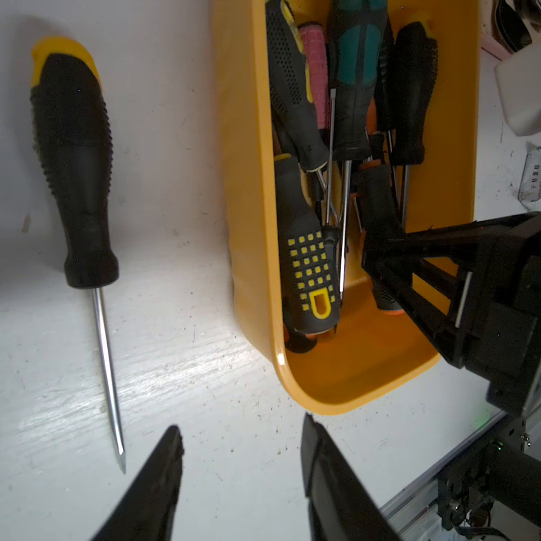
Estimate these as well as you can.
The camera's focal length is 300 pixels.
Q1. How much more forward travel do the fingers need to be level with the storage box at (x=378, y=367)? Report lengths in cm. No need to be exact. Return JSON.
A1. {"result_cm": 8}

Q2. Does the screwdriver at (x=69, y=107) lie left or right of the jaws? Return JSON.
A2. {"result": "left"}

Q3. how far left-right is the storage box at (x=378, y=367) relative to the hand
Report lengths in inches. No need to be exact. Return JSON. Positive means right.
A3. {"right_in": 3}

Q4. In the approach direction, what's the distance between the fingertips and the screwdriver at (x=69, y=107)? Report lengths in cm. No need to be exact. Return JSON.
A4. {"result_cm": 7}

